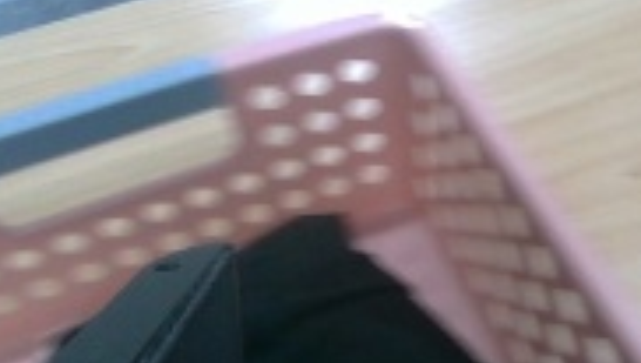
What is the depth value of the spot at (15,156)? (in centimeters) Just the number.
24.1

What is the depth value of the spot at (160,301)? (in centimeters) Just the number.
8.5

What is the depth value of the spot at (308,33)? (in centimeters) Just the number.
25.1

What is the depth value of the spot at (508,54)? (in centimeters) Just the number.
35.4

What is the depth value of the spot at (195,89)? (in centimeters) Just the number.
24.5

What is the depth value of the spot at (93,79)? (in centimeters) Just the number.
38.8

